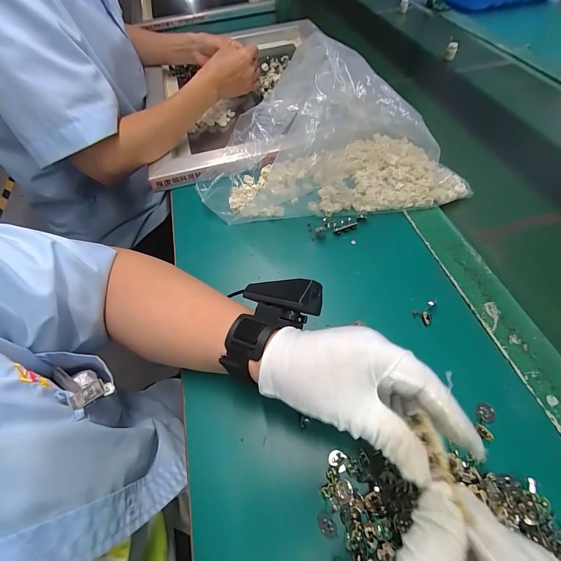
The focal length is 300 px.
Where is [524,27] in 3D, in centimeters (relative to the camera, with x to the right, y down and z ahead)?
(66.3, -68.7, 80.0)

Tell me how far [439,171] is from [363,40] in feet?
1.796

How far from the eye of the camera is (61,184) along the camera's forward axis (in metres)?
0.515

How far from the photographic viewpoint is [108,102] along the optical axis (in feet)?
1.258

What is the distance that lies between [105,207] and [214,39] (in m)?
0.387

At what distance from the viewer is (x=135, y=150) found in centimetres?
41.2

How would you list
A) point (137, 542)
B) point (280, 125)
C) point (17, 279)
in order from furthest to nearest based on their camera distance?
point (280, 125), point (137, 542), point (17, 279)

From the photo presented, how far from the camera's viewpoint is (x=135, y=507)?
221 mm

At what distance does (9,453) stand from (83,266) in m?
0.153

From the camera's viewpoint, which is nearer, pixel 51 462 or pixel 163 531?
pixel 51 462

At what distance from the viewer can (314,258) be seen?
0.374m

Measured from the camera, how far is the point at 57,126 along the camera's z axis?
1.153 feet

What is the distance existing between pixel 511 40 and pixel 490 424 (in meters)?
1.063

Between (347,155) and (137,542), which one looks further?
(347,155)

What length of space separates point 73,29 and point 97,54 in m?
0.043

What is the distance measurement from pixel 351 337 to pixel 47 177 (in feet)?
1.884

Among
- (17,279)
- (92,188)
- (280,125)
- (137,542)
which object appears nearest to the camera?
(17,279)

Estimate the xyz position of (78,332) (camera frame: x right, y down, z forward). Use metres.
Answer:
(-0.181, 0.047, 0.264)

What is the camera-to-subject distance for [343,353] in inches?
7.27

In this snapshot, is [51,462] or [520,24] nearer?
[51,462]

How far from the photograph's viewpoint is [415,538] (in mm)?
140

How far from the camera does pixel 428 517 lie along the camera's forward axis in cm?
14.4

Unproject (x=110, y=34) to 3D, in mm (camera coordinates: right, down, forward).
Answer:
(-267, -386, 463)
